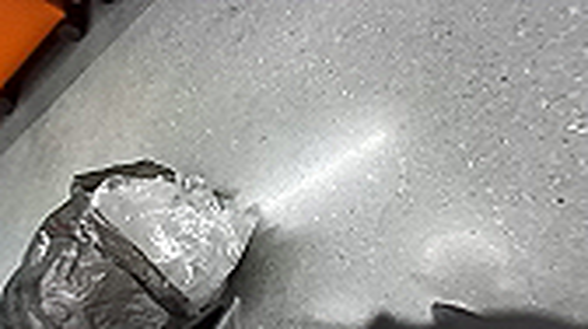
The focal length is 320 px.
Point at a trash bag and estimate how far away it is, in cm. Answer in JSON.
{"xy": [134, 250], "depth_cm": 34.4}
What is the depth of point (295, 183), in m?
0.494
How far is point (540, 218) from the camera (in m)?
0.338
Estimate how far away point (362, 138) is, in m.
0.463
